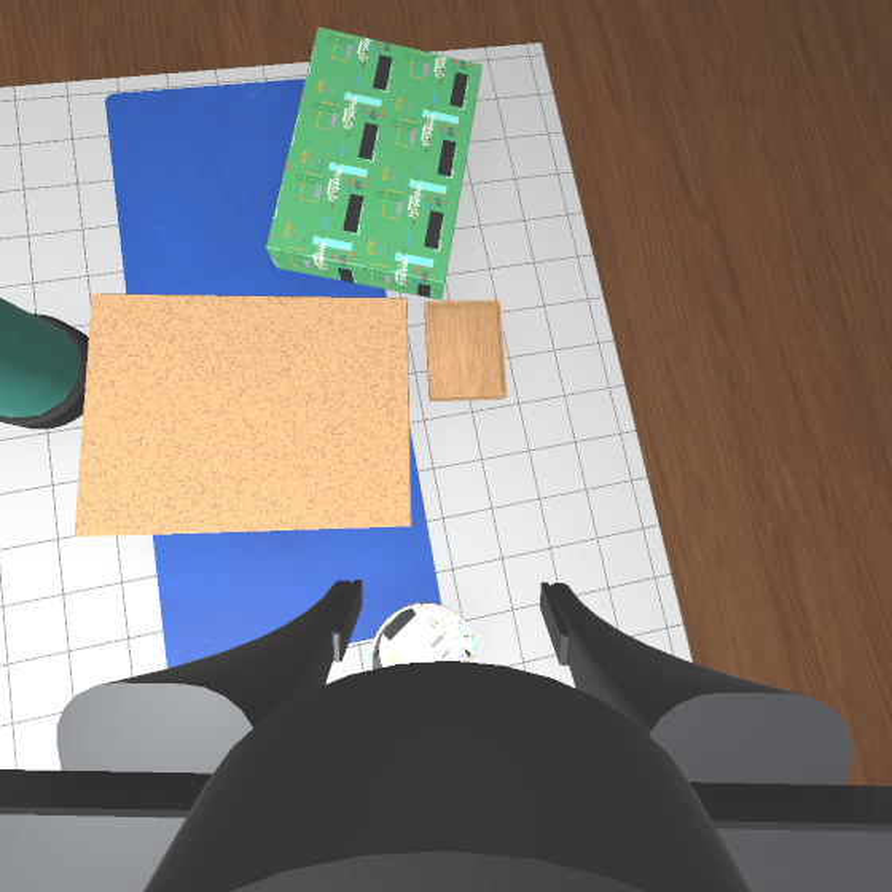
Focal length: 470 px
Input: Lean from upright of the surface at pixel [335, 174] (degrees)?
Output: 90 deg
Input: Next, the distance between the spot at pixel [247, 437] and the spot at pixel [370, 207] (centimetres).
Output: 21.9cm
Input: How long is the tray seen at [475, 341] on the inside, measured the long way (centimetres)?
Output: 8.3cm
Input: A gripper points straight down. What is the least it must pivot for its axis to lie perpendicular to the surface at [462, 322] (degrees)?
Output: 0 deg
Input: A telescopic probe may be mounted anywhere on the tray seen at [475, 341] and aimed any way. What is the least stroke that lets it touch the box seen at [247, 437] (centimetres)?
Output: 1.7cm
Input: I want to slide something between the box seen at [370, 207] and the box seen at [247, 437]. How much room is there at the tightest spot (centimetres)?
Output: 3.8cm
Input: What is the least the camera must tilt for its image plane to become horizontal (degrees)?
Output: 9 deg
